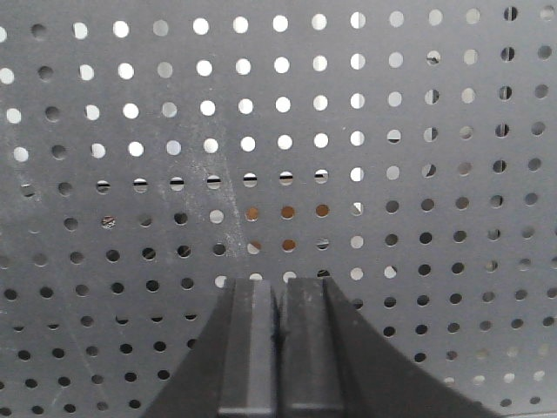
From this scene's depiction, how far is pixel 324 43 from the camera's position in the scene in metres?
0.177

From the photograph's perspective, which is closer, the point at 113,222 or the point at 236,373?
the point at 236,373

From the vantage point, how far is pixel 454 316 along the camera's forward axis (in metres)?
0.207

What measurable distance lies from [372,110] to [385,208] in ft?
0.144

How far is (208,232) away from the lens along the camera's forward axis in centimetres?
19.2

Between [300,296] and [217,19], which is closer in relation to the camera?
[300,296]

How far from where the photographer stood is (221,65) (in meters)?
0.176

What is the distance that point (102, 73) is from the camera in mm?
175

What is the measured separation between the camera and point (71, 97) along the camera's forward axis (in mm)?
177

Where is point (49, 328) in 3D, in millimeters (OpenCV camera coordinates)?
(-105, 61, 200)

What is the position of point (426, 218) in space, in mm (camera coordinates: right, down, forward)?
(67, 10, 195)

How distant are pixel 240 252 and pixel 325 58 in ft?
0.301

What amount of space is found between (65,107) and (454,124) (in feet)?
0.532

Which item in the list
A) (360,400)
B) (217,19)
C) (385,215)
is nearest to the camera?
(360,400)

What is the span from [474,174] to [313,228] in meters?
0.074

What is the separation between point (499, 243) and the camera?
19.9 cm

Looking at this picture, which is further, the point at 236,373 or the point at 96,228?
the point at 96,228

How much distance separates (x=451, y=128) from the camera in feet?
0.607

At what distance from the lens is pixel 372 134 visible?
0.604ft

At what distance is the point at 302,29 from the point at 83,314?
0.158 m

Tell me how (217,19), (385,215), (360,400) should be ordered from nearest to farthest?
(360,400), (217,19), (385,215)

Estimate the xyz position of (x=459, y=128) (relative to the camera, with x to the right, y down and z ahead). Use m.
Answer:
(0.077, -0.029, 0.185)

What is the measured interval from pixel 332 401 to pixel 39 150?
0.533 feet
